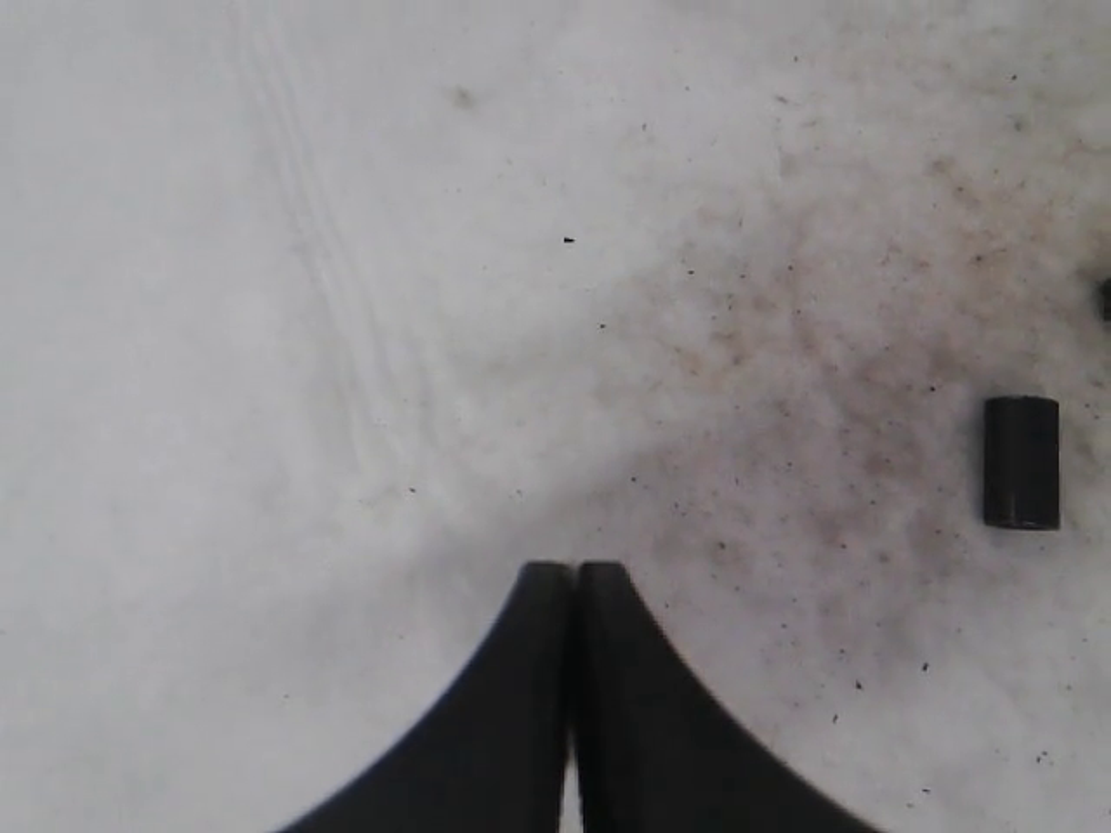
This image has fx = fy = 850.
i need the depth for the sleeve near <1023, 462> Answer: approximately 0.224 m
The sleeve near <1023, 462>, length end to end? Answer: approximately 0.034 m
